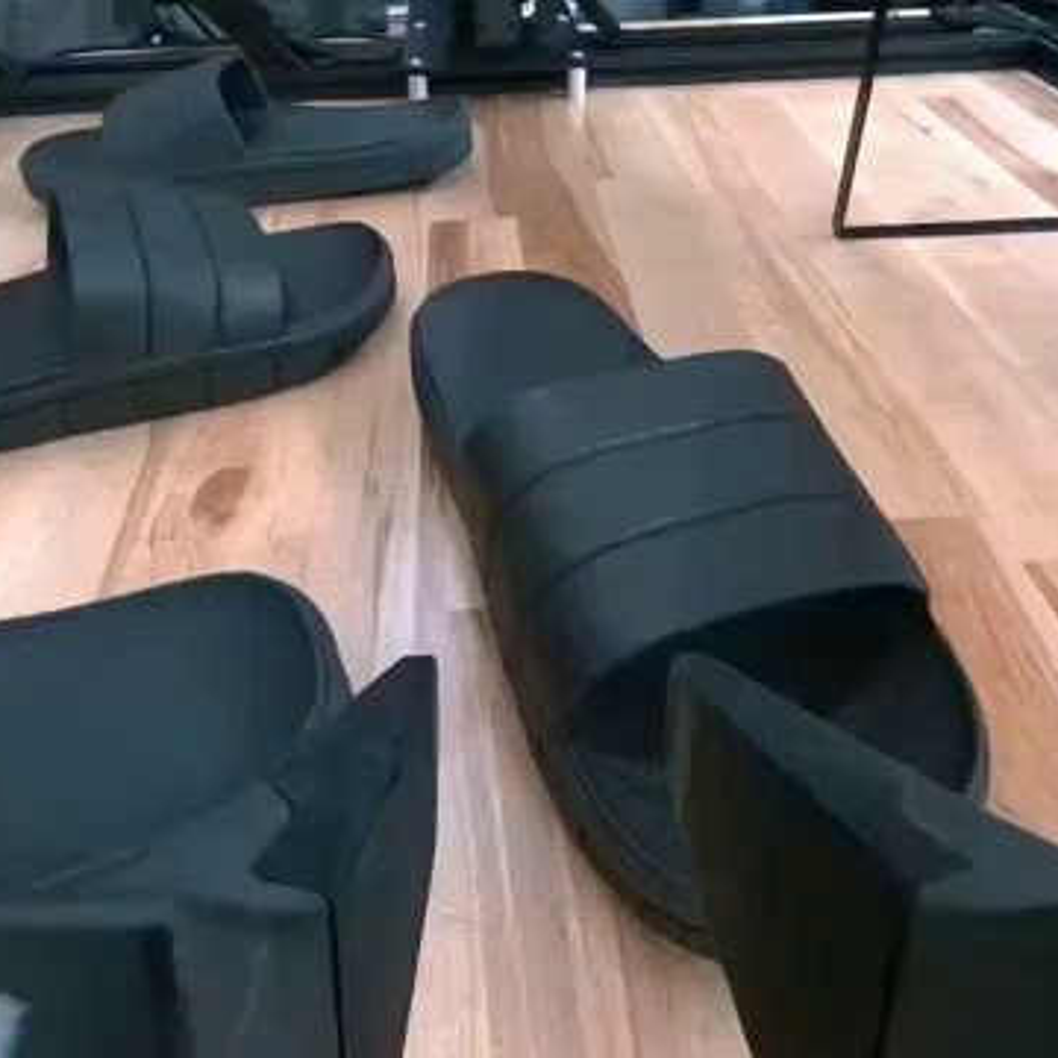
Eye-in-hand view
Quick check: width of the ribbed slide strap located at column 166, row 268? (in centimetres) About 7.5cm.
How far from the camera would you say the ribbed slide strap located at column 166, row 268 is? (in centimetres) About 33.2cm.
